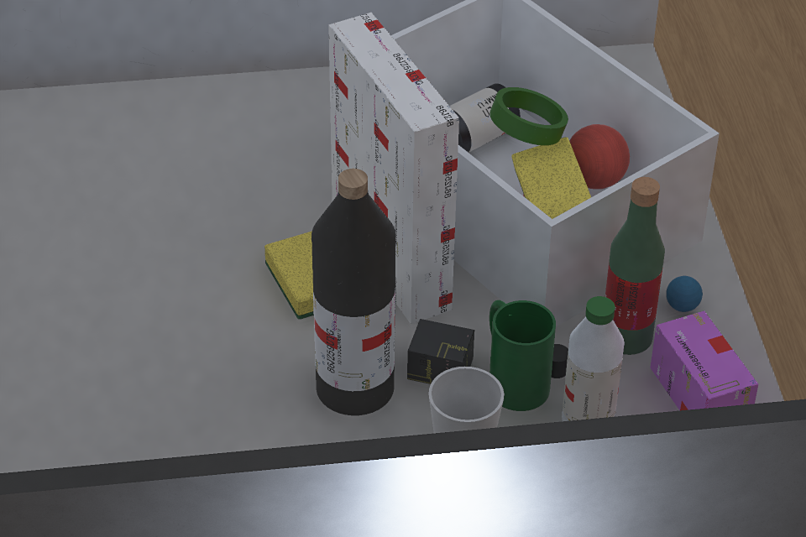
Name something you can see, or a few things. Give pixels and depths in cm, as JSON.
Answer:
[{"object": "bottle", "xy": [594, 364], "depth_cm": 207.3}]

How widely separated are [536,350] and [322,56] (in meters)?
0.703

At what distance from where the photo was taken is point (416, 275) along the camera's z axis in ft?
7.296

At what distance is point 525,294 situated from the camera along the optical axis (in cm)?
225.6

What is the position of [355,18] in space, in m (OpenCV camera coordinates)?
(-0.054, -0.284, 2.218)

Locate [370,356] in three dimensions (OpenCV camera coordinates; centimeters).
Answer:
(-3.5, 9.5, 211.2)

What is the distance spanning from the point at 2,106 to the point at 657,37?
6.097 feet

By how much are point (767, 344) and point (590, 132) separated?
1184mm

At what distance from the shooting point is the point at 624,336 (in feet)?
7.298

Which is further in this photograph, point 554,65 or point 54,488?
point 554,65

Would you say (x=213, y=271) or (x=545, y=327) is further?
(x=213, y=271)

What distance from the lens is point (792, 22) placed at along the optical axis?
4108 millimetres

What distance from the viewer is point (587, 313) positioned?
2.053 meters

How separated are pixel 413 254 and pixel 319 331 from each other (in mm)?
159

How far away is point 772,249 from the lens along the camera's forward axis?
3.602 m

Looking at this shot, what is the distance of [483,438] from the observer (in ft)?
4.662

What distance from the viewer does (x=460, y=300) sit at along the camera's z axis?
230.5cm
